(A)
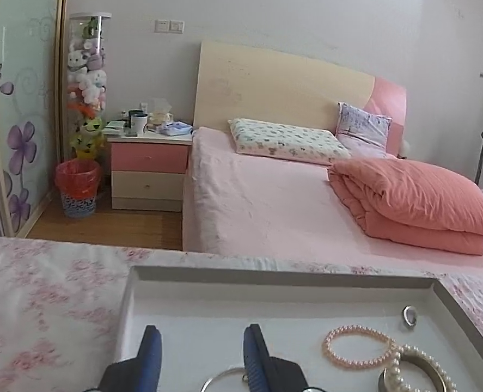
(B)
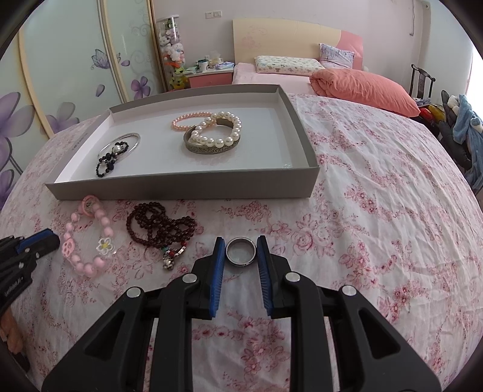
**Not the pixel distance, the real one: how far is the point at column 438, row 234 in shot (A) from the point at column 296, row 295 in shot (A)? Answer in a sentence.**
A string stretched from the point at column 438, row 234 in shot (A) to the point at column 296, row 295 in shot (A) would measure 1112 millimetres.

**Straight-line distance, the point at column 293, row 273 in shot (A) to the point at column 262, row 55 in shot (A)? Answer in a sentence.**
The estimated distance from the point at column 262, row 55 in shot (A) to the point at column 293, row 273 in shot (A) is 1945 millimetres.

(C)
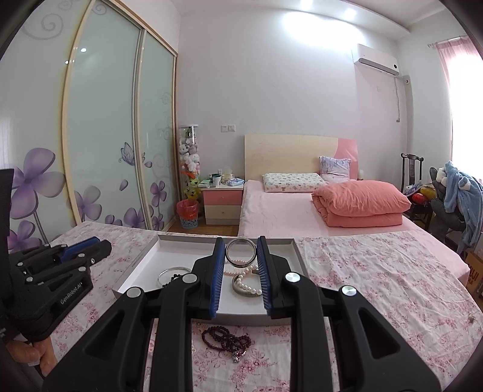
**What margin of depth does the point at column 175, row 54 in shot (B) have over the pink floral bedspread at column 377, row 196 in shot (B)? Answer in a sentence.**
Relative to the camera, the point at column 175, row 54 in shot (B) is deeper than the pink floral bedspread at column 377, row 196 in shot (B) by 1298 millimetres.

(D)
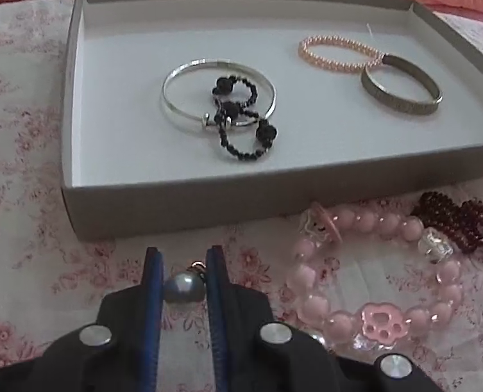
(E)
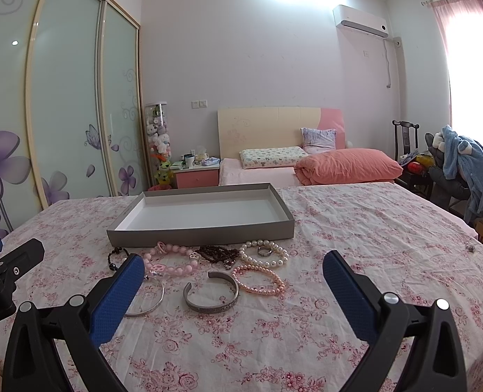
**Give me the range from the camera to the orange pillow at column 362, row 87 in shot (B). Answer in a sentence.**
From where the picture was taken, the orange pillow at column 362, row 87 in shot (B) is about 754 millimetres away.

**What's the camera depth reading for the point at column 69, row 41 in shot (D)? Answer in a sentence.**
The picture puts the point at column 69, row 41 in shot (D) at a depth of 205 millimetres.

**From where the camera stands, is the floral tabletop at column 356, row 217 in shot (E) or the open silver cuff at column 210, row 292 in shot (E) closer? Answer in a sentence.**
Between the floral tabletop at column 356, row 217 in shot (E) and the open silver cuff at column 210, row 292 in shot (E), the lens is nearest to the open silver cuff.

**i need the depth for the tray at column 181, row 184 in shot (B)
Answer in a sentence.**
The tray at column 181, row 184 in shot (B) is at a depth of 139 millimetres.

